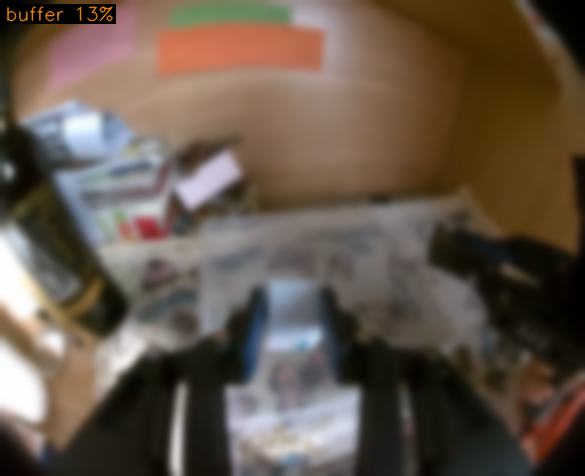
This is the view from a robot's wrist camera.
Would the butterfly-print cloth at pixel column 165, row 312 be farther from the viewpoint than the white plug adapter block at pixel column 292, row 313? Yes
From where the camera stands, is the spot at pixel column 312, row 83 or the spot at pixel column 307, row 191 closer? The spot at pixel column 312, row 83 is in front.
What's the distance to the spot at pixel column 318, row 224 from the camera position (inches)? It's about 11.6 inches away.
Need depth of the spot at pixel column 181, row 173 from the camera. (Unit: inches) Roughly 8.0 inches from the viewpoint.
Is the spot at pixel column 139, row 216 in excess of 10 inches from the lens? No
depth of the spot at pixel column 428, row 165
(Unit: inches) Approximately 15.3 inches.
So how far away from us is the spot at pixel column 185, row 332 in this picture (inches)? Looks like 6.8 inches.
